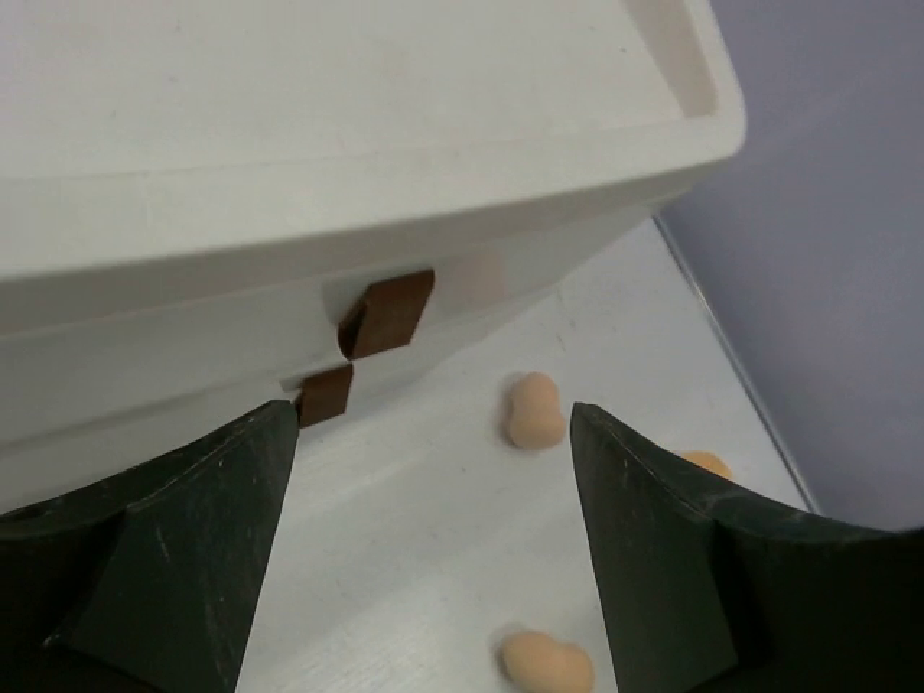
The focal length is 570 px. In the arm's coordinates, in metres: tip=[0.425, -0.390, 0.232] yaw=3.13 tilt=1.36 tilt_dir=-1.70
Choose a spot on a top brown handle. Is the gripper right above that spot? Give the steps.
Top brown handle: at (387, 312)
Where the gripper would land: (270, 525)
Error right in the image ~ -0.012 m (measured in the arm's xy plane; from this camera angle, the point appears right of the landing spot)
Error up in the image ~ 0.030 m
Image right, in the arm's axes = (cos(yaw), sin(yaw)) = (cos(3.13), sin(3.13)) = (-1.000, 0.012)
Image up, in the arm's axes = (-sin(yaw), cos(yaw)) = (-0.012, -1.000)
Move = error right * image right + error up * image up = -0.012 * (-1.000, 0.012) + 0.030 * (-0.012, -1.000) = (0.012, -0.030) m
Goal = tip + move = (0.425, -0.390) + (0.012, -0.030) = (0.437, -0.420) m
Length of the move = sqrt(0.012**2 + (-0.030)**2) = 0.032 m
Lined up (within 0.02 m)? 0.032 >= 0.02, so no
